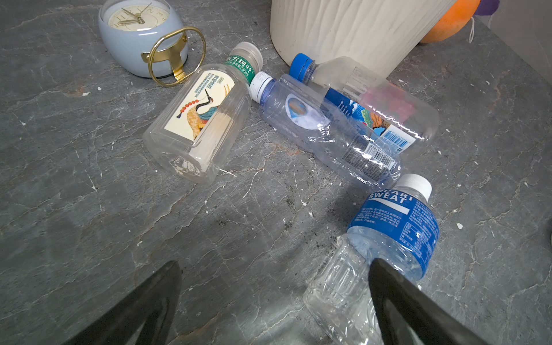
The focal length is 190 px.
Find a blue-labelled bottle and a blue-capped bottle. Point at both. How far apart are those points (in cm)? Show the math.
Blue-labelled bottle: at (297, 111), depth ≈ 20.2 cm
Blue-capped bottle: at (401, 119), depth ≈ 20.6 cm
Gap across the image ≈ 11.1 cm
Depth gap = 20.6 - 20.2 = 0.4 cm
Straight-line distance = √(gap across the image² + depth gap²) = √(11.1² + 0.4²) = 11.1 cm
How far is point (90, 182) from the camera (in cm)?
18.4
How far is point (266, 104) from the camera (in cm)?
21.5
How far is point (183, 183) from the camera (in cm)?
19.8
